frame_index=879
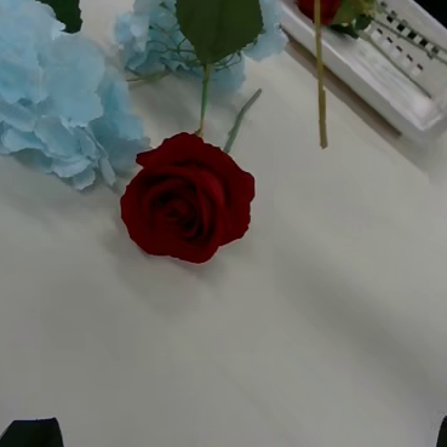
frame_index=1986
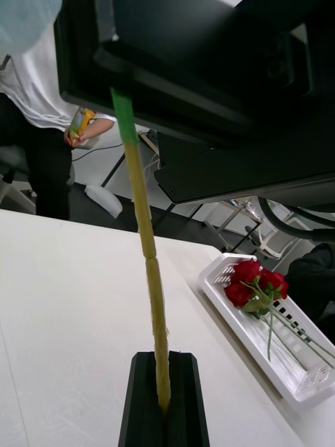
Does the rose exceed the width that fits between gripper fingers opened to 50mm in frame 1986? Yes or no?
yes
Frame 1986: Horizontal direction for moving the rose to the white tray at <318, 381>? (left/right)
right
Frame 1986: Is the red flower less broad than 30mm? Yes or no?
no
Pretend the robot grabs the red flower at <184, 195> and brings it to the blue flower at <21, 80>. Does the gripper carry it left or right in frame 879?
left
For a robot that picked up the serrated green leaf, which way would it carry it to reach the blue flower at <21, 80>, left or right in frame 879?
left
